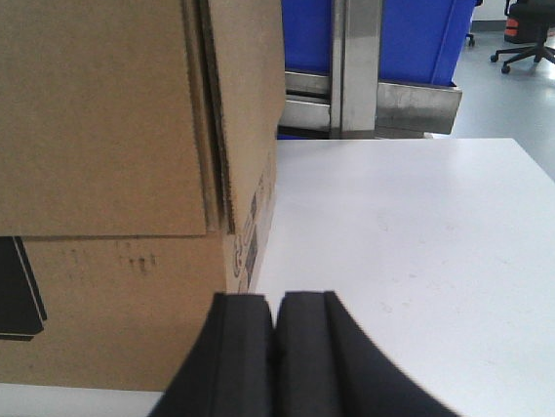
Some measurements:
1. Camera-to-pixel (471, 255) range?
Maybe 17.2 in.
2. Quick sanity check: pixel (89, 375) more than 8 in out from the camera? True or false?
True.
3. Pixel (61, 52) or pixel (534, 311): which one is nearer the camera?
The closer one is pixel (61, 52).
